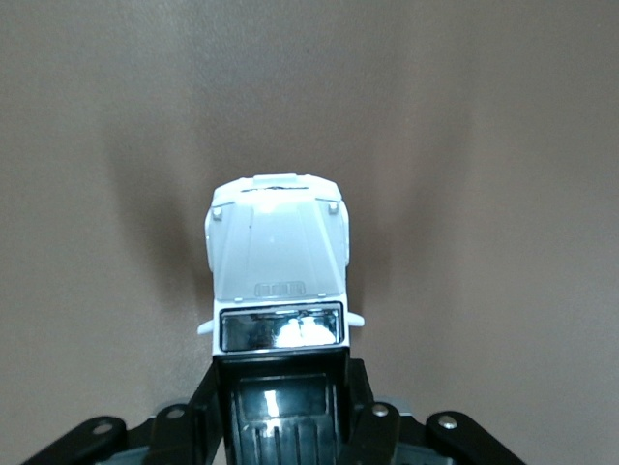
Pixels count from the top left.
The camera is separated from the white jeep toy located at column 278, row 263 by 4.9 inches.
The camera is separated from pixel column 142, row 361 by 6.5 inches.
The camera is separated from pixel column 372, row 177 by 6.2 inches.
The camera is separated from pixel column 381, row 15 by 5.6 inches.
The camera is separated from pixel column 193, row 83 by 5.5 inches.
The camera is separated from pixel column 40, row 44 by 5.1 inches.
